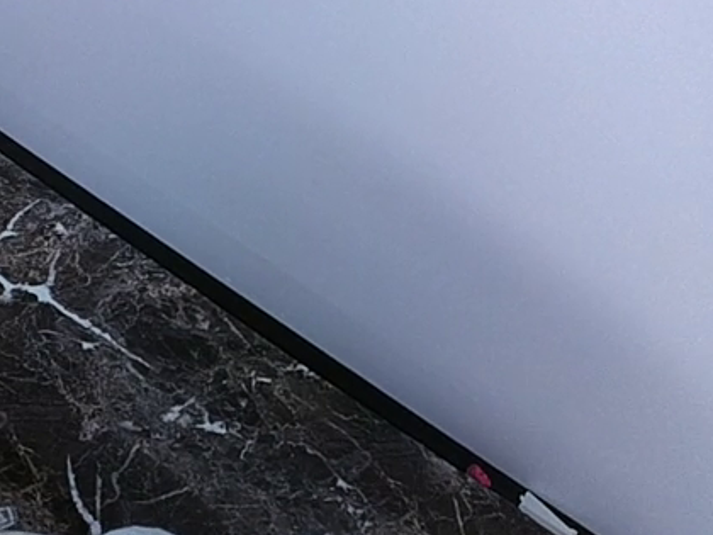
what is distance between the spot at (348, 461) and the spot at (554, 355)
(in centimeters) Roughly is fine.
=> 16
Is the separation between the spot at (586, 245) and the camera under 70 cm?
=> yes
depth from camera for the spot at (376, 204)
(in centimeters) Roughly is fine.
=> 38
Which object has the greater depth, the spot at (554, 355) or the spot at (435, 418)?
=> spot at (435, 418)
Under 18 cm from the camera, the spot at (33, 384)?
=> no
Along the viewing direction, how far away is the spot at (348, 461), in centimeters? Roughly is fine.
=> 39
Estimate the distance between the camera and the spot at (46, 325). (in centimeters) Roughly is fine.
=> 36
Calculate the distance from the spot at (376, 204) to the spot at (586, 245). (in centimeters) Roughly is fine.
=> 14
